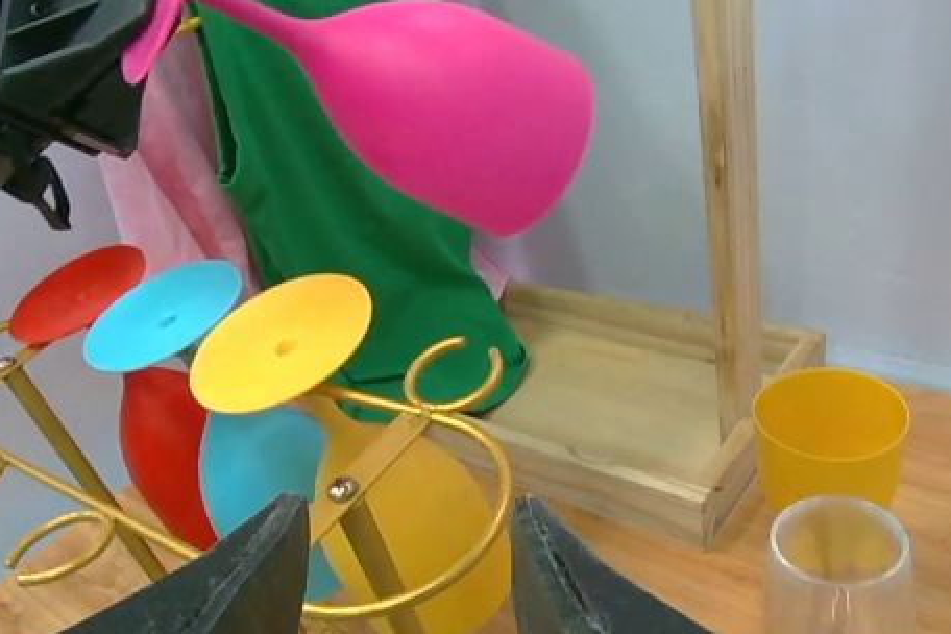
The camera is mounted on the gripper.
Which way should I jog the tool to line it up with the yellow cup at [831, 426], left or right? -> right
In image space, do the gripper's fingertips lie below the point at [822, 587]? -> no
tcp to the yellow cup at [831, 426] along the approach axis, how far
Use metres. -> 0.235 metres
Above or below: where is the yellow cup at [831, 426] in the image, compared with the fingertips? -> above
